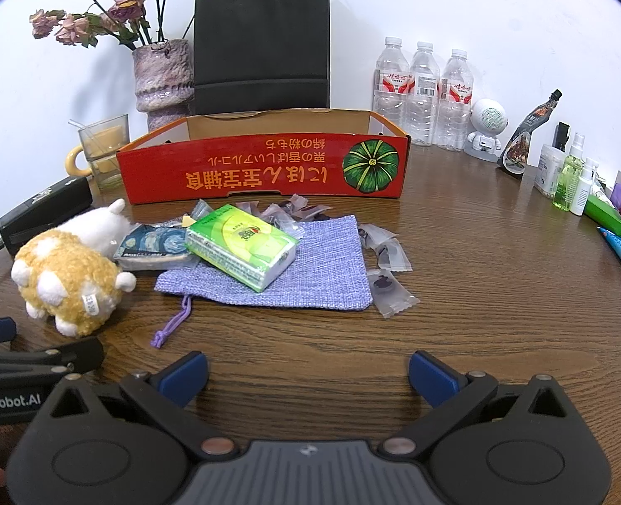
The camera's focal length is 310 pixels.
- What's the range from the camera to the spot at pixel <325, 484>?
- 1.6 inches
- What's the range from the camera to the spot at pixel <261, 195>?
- 12.8 inches
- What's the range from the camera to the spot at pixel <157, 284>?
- 7.5 inches
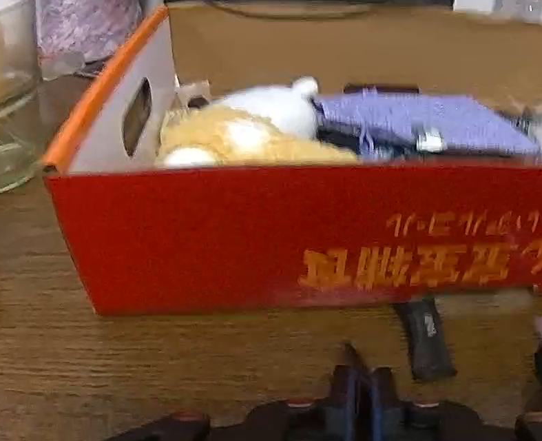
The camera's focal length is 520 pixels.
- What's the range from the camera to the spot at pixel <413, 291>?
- 7.8 inches
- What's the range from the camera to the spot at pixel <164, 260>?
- 7.2 inches
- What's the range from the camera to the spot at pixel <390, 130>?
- 10.7 inches
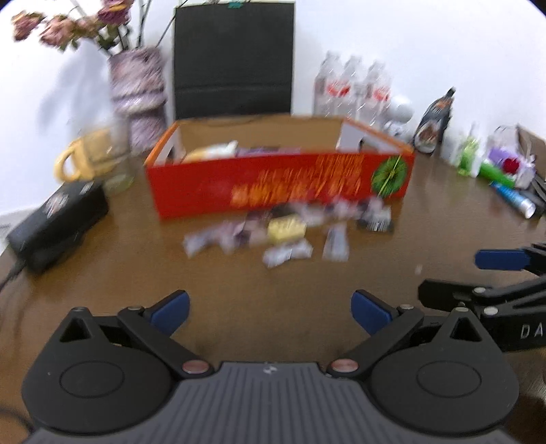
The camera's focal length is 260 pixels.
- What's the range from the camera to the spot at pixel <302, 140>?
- 18.8 inches
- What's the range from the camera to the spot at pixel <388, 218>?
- 11.0 inches
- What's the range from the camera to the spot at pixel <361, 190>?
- 11.9 inches
